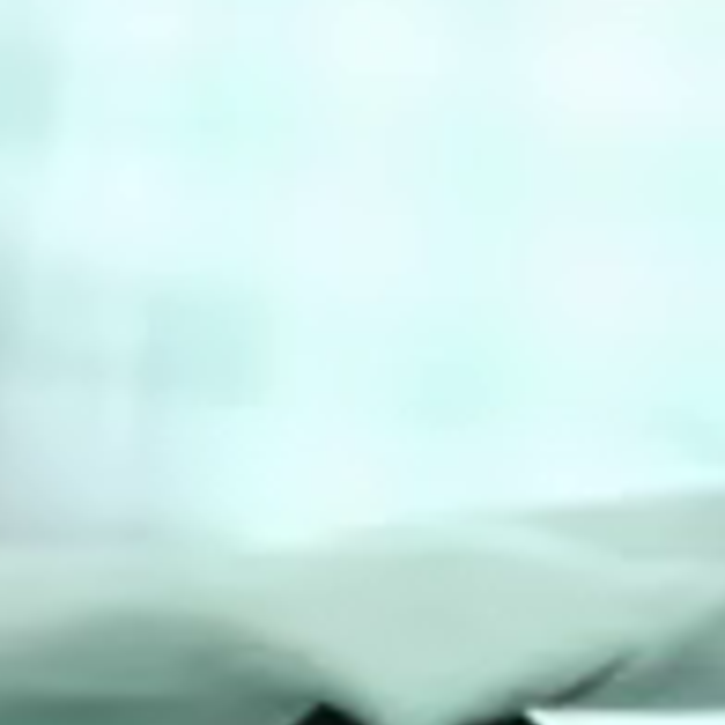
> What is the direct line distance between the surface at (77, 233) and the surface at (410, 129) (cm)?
Estimated: 11.8cm.
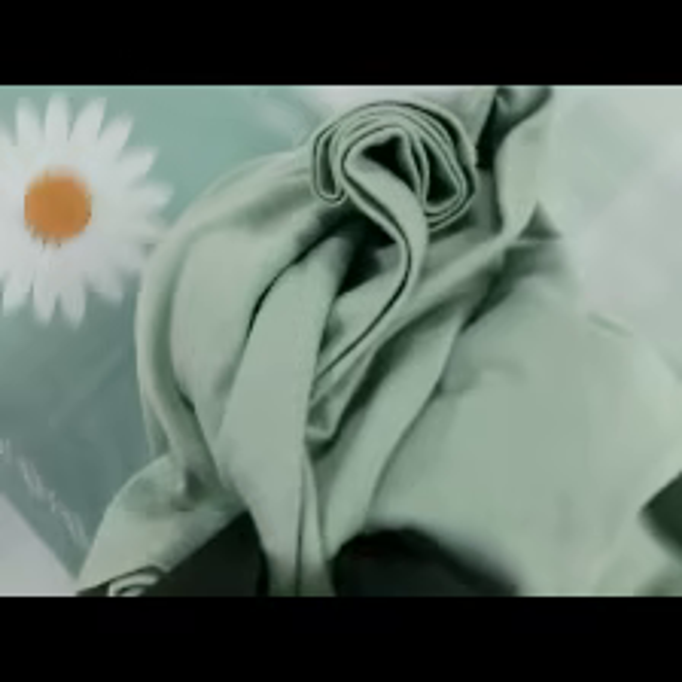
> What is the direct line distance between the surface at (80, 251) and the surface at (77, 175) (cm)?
Estimated: 3.9cm.
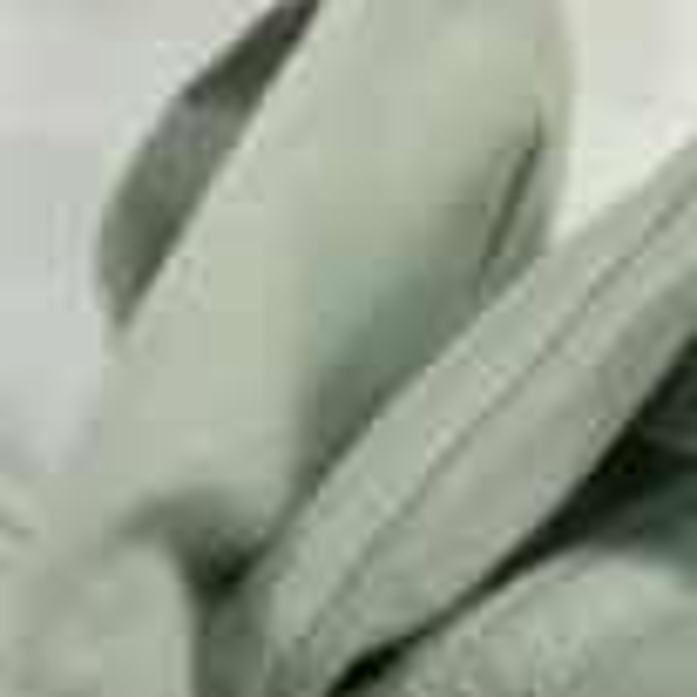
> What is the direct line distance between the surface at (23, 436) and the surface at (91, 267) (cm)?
Estimated: 5.6cm.
